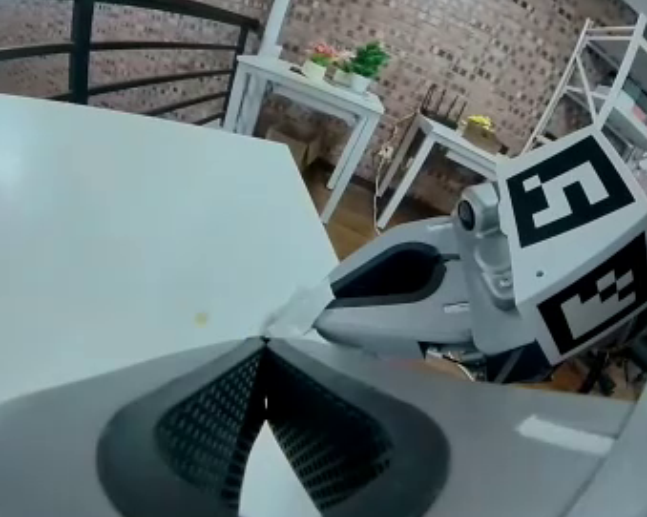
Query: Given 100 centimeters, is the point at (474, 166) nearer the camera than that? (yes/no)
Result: No
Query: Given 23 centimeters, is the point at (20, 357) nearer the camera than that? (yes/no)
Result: Yes
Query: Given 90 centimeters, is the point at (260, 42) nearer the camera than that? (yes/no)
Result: No
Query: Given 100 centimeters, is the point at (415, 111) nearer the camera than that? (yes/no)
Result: No
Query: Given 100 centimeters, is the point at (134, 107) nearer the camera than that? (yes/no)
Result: No
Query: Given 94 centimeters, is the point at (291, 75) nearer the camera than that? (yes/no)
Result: No
